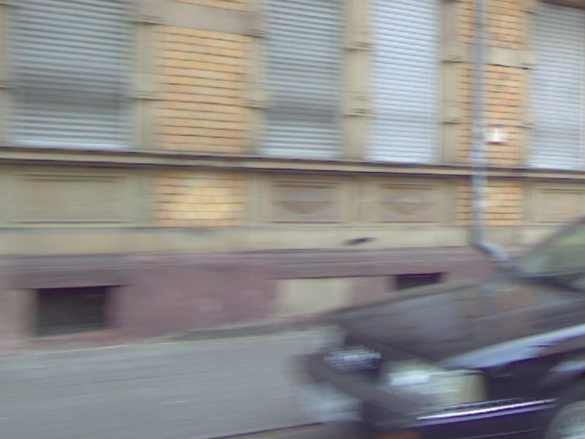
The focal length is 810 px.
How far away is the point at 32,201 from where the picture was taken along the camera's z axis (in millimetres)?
7520

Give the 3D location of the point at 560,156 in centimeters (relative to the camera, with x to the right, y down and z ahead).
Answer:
(339, -77, 982)

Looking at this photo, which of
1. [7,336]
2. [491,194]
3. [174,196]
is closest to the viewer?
[7,336]

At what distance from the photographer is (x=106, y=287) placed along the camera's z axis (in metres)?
7.64

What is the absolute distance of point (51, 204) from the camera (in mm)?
7587

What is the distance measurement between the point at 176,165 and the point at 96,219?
84 cm

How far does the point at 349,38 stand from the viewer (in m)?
8.49

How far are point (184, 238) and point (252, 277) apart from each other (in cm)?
73

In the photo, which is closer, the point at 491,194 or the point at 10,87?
the point at 10,87

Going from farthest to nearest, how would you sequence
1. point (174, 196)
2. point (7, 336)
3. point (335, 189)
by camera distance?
point (335, 189) > point (174, 196) > point (7, 336)

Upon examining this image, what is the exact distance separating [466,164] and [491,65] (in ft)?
3.95

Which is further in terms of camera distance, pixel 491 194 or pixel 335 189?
pixel 491 194

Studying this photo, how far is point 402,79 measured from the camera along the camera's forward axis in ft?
29.4

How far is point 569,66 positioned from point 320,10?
345 cm

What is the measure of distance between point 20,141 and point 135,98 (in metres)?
1.00

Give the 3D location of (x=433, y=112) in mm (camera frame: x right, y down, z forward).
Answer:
(1598, -1166, 9044)

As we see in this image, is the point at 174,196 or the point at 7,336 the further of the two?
the point at 174,196

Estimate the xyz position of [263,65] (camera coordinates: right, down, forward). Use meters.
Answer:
(-0.27, -1.51, 8.40)

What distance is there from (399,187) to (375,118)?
79 cm

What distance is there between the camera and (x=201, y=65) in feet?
26.1

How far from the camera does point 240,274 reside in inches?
315

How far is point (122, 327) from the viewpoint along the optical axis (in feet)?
25.1

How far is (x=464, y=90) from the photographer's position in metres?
9.03
